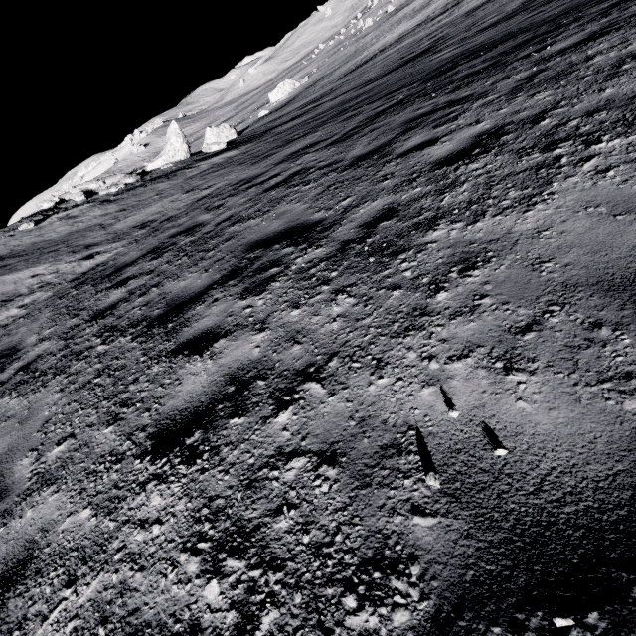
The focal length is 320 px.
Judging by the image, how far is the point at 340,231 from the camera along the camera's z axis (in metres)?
3.68

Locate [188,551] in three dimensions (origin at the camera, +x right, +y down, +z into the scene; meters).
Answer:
(-0.67, 1.20, 1.63)

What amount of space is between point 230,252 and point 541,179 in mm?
3860

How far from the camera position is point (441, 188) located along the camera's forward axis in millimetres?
3373

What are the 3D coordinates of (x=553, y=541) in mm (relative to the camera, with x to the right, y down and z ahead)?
(806, 765, 1091)

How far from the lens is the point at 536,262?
2.04 meters

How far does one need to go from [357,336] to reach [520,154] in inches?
104

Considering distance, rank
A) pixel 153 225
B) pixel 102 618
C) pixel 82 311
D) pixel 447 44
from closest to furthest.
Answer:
1. pixel 102 618
2. pixel 82 311
3. pixel 153 225
4. pixel 447 44

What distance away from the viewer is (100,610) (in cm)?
160

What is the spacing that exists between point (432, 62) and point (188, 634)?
1799 cm

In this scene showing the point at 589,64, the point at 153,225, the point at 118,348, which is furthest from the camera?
the point at 153,225

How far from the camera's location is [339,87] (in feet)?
95.7

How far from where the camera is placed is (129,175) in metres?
18.9

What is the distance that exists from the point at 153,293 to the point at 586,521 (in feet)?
17.4

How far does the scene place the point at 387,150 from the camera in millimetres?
5246

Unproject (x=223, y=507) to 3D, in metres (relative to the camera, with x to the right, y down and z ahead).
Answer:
(-0.52, 1.03, 1.73)

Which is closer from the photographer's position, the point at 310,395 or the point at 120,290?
the point at 310,395

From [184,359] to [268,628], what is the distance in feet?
7.42

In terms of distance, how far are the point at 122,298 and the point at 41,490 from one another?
143 inches

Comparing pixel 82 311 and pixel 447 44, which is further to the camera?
pixel 447 44

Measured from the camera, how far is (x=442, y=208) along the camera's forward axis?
306 cm

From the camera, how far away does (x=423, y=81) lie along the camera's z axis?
941 centimetres

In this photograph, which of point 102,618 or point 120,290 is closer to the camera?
point 102,618
